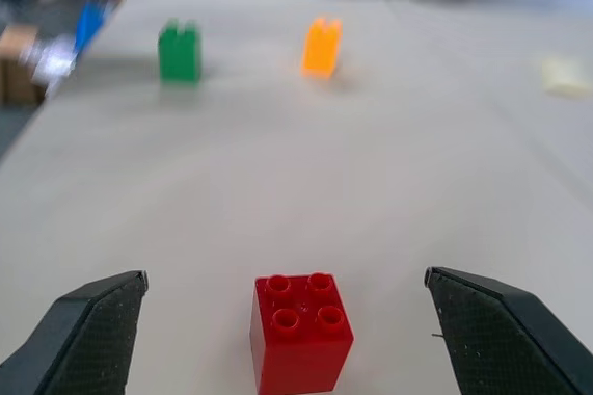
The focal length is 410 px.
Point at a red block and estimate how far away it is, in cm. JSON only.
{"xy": [300, 335], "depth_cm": 14.3}
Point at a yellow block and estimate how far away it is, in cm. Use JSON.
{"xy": [323, 41], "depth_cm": 38.2}
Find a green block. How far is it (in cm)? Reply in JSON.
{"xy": [180, 57], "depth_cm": 34.5}
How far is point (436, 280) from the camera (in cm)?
10.1
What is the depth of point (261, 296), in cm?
15.4
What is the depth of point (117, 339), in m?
0.084
